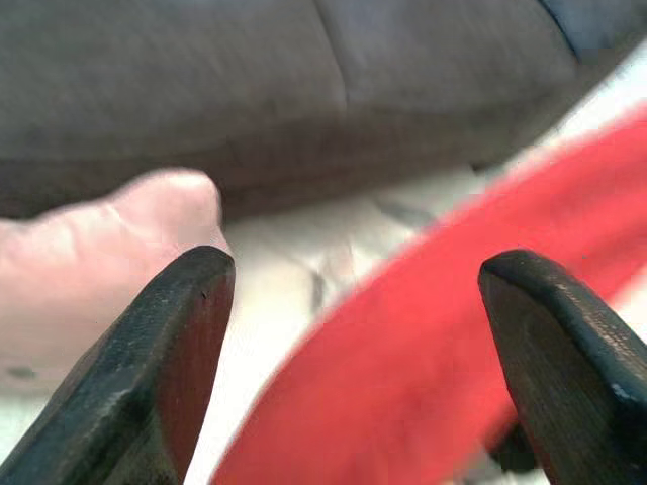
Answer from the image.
Depth reading at the spot at (x=221, y=60) in millimetres? Roughly is fine.
Answer:
531 mm.
The spot at (x=581, y=342) or the spot at (x=344, y=50): which one is nearer the camera?
Answer:
The spot at (x=581, y=342).
Who's farther from the camera here, the spot at (x=532, y=325) or the spot at (x=154, y=189)?
Answer:
The spot at (x=154, y=189).
The spot at (x=270, y=229) — depth in millimetres? Roughly is fine.
Answer:
920 mm.
So how far away from us is the spot at (x=159, y=249) in this picture in millimetres? Roughly is fine.
Answer:
554 mm.
The spot at (x=159, y=249) from the spot at (x=581, y=342), distance in millimetres? Roughly is fine.
Answer:
558 mm.
